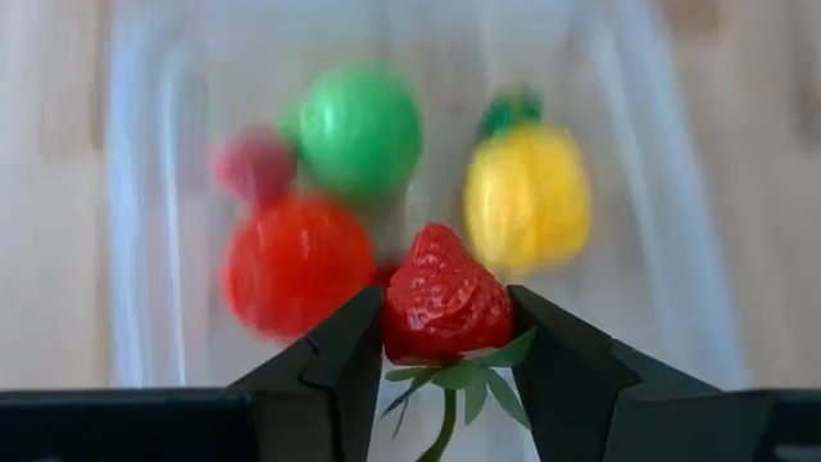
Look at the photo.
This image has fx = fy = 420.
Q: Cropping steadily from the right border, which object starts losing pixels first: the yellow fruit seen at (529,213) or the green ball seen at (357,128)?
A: The yellow fruit.
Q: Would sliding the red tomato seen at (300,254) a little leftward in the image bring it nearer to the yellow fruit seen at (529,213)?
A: No.
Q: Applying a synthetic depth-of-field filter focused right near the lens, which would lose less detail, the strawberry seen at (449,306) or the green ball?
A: The strawberry.
